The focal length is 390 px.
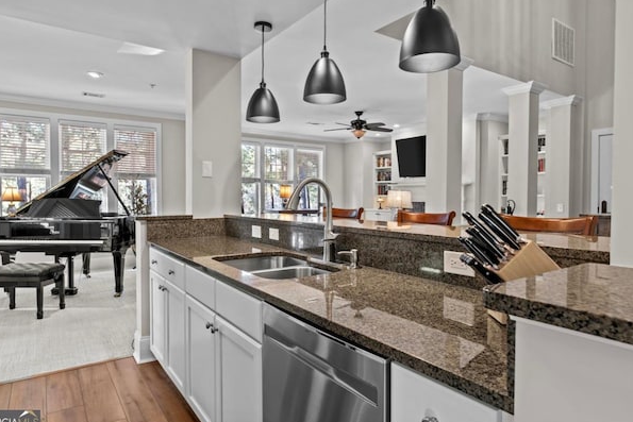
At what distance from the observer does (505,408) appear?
676 millimetres

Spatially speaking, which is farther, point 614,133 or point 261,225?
point 261,225

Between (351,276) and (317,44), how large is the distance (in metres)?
3.03

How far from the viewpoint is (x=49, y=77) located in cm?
504

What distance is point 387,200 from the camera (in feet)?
26.2

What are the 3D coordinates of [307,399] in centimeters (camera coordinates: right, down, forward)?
(-3, 55, 116)

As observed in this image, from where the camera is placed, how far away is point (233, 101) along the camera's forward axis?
3428 mm

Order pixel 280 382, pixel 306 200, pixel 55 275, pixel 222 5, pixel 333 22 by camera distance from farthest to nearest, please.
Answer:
pixel 306 200
pixel 55 275
pixel 333 22
pixel 222 5
pixel 280 382

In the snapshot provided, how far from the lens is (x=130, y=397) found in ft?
7.92

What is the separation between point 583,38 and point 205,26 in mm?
6312

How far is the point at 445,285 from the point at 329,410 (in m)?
0.67

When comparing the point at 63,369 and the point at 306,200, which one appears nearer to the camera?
the point at 63,369

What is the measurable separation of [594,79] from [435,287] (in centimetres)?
654

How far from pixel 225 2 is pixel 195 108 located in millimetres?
974

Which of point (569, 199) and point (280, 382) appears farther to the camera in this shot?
point (569, 199)

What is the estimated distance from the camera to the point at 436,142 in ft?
13.5

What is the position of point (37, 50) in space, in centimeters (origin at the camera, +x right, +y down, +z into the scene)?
(-296, -170, 412)

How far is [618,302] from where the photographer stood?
2.01 feet

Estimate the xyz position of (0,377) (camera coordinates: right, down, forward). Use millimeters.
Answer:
(-2092, 1105, 2597)

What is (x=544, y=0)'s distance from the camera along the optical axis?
18.0 feet

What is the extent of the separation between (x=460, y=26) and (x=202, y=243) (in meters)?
3.58

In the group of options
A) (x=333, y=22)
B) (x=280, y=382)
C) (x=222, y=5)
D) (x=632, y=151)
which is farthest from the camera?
(x=333, y=22)

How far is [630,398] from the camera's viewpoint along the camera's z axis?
53 cm
